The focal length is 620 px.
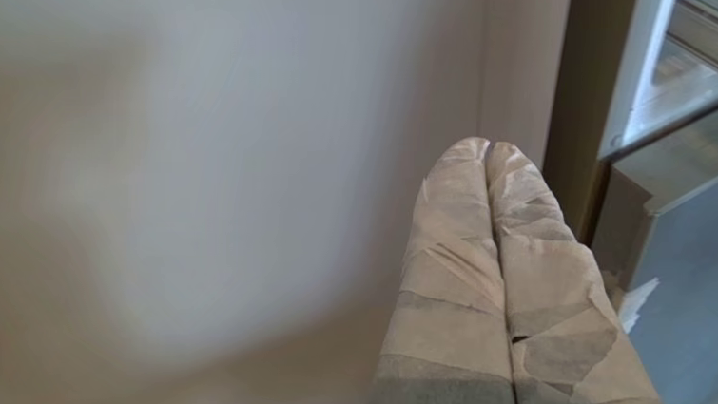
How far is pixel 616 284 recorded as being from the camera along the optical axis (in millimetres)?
507

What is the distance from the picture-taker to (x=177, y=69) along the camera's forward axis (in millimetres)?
278

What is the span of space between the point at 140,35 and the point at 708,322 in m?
0.71

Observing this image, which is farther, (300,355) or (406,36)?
(300,355)

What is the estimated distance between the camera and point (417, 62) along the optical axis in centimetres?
34.3

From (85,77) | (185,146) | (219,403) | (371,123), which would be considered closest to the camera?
(85,77)

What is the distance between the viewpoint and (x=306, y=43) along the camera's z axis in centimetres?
30.1

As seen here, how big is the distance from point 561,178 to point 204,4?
0.34 m

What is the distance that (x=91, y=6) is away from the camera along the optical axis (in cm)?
24.7

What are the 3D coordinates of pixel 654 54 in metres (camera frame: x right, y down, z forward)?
(0.218, -0.109, 0.431)

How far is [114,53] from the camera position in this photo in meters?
0.26

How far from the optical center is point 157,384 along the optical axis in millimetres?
390

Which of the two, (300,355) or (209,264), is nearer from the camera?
(209,264)

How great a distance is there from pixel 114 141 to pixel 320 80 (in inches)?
3.92

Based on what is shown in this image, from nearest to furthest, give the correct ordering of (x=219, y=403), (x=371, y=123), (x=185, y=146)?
(x=185, y=146), (x=371, y=123), (x=219, y=403)

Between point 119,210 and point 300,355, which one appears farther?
point 300,355

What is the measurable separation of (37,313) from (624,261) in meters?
0.41

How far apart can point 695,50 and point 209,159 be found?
14.39 inches

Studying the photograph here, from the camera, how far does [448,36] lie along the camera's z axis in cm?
34.1

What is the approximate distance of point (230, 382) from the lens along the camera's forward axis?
0.43 meters

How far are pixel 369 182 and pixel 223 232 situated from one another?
0.300ft

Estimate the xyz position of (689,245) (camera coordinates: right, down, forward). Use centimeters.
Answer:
(28.7, 3.8, 50.6)

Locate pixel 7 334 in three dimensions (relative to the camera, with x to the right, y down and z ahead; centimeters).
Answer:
(-16.7, 6.3, 31.6)
